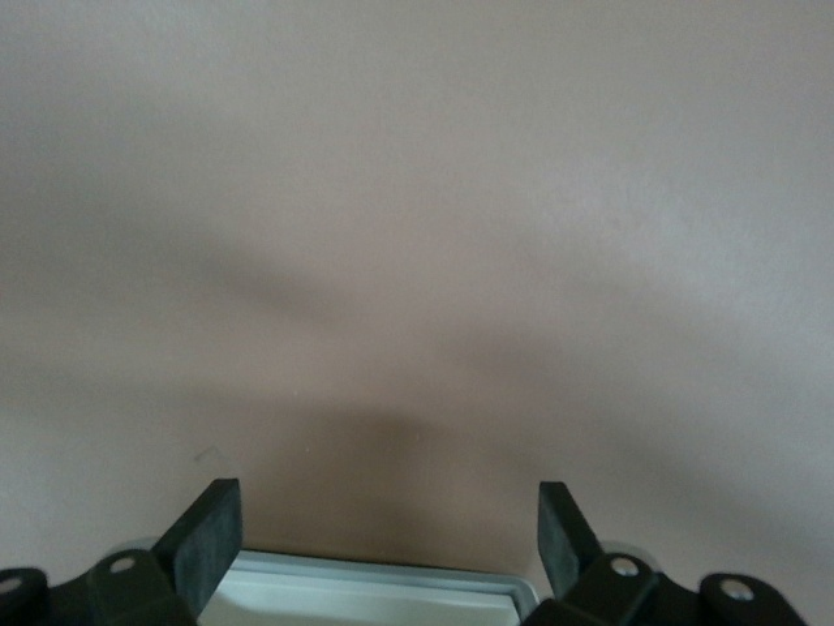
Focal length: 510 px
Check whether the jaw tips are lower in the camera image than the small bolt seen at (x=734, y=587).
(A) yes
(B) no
B
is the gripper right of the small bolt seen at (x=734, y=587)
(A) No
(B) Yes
A
